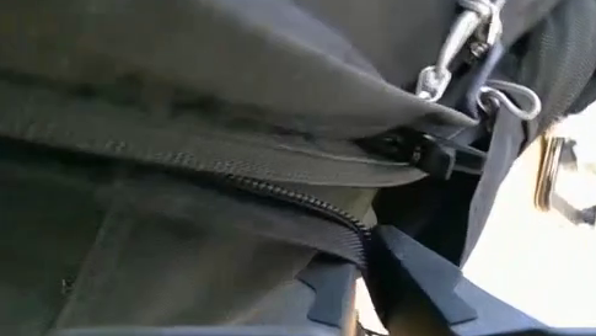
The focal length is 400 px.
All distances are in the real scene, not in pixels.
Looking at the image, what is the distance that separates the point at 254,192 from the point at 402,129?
1.98 inches

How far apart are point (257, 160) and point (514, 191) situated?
272 millimetres

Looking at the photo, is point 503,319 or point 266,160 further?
point 266,160

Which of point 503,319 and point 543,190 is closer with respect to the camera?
point 503,319

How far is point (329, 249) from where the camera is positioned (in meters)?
0.088

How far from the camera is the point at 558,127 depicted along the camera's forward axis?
323 millimetres

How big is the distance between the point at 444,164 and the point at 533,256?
0.782ft

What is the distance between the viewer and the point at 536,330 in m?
0.035

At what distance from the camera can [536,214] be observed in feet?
1.008

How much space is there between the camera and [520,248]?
0.290 m

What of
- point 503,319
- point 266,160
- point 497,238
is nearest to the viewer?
point 503,319

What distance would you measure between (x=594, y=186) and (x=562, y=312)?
0.114 metres

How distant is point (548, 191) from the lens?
1.033 feet

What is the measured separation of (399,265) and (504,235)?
9.74 inches

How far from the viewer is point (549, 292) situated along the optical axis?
0.294m

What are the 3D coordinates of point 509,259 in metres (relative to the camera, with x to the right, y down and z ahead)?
(0.158, 0.068, 0.281)

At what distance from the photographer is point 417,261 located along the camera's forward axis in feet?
0.255

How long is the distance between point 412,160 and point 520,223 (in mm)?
231

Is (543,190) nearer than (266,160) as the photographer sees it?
No

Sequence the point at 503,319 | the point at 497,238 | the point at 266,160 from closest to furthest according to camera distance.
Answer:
the point at 503,319, the point at 266,160, the point at 497,238

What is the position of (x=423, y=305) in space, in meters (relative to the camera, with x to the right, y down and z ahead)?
(0.021, 0.023, 0.065)

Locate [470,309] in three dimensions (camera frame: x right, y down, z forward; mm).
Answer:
(27, 22, 59)

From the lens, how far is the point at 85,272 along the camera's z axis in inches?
4.07
